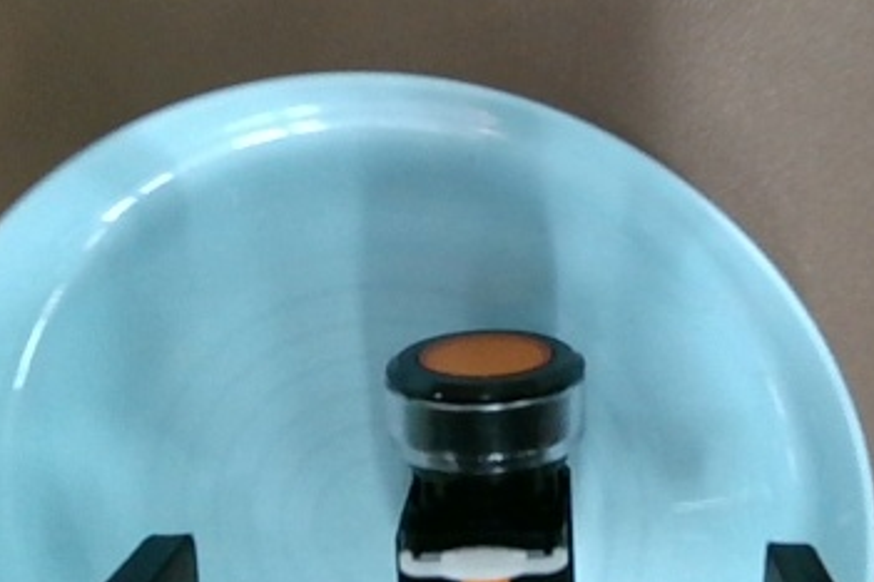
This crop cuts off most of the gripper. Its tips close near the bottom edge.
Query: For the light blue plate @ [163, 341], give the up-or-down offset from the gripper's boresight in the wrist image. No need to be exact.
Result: up 3 cm
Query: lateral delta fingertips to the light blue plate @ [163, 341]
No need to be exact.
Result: left 6 cm
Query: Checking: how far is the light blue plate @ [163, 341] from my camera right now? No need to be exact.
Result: approximately 19 cm
